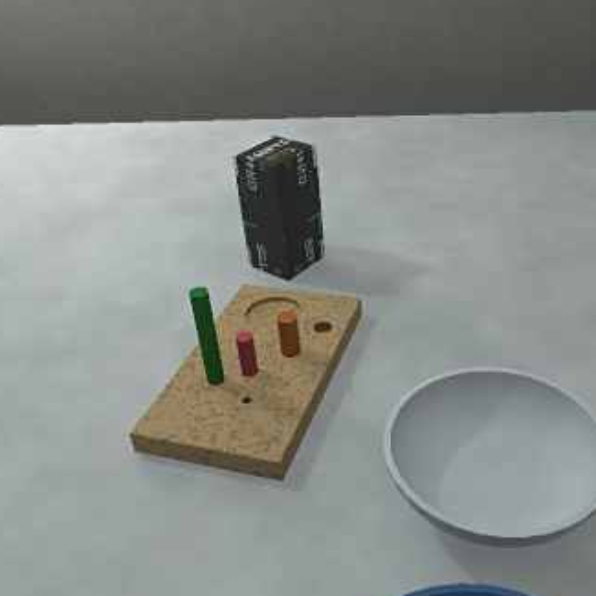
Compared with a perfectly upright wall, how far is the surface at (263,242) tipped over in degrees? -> 0°.
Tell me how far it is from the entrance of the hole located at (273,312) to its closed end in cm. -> 0.3 centimeters.
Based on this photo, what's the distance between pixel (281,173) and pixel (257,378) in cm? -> 12.8 centimeters.
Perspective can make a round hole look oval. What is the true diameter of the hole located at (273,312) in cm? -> 3.2 centimeters.
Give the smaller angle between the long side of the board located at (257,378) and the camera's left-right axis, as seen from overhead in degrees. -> 70°.
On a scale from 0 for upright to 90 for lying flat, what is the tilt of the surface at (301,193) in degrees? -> 0°.
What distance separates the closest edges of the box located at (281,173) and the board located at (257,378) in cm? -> 2.4 centimeters.
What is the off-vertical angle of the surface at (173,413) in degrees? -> 90°.
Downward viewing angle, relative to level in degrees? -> 34°.
